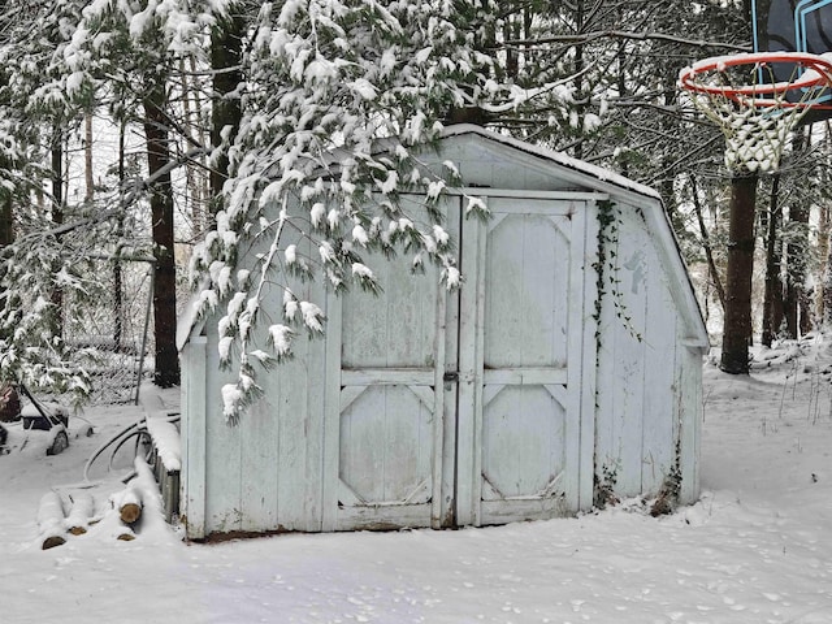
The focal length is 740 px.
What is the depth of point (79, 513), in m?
5.30
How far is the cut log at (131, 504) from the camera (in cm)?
510.5
